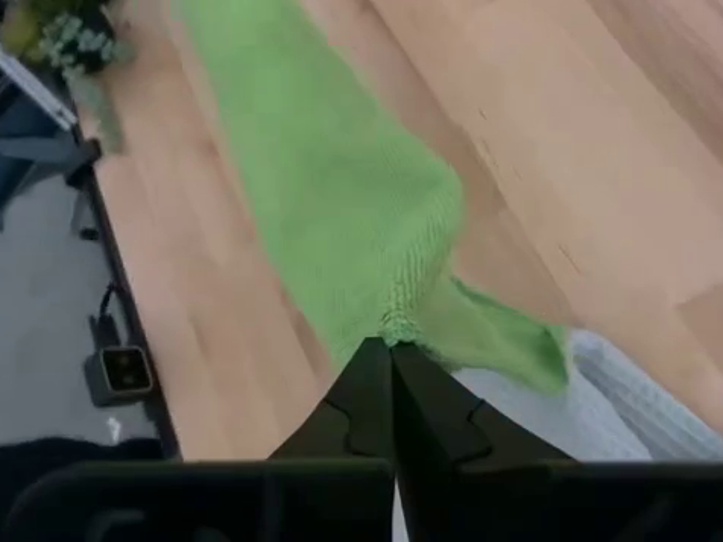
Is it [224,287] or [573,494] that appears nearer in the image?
[573,494]

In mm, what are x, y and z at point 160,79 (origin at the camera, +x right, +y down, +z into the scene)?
(-209, -199, 503)

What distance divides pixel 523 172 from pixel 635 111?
75 millimetres

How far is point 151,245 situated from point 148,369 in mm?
121

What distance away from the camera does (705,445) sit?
0.869 feet

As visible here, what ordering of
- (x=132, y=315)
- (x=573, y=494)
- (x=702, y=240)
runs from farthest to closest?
(x=132, y=315)
(x=702, y=240)
(x=573, y=494)

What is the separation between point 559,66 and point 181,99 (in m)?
0.349

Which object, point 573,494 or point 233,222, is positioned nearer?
point 573,494

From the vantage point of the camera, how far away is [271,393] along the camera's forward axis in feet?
1.289

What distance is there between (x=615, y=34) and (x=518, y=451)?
350 mm

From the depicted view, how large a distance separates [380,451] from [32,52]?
0.606 m

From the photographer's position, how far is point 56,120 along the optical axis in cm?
56.3

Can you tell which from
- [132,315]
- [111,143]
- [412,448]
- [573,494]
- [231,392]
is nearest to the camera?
[573,494]

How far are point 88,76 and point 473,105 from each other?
0.427 meters

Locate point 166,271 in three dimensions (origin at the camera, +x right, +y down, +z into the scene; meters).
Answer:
(-0.185, 0.000, 0.460)

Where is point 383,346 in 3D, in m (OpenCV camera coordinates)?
(0.004, 0.015, 0.100)

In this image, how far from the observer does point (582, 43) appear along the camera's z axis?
33.2 centimetres

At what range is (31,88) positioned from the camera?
53.1cm

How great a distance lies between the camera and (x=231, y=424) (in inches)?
15.90

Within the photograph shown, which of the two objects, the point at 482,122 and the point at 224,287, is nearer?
the point at 482,122

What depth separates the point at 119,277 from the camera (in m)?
0.486

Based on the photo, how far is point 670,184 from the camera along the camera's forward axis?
29.9cm

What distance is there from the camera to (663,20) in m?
0.314
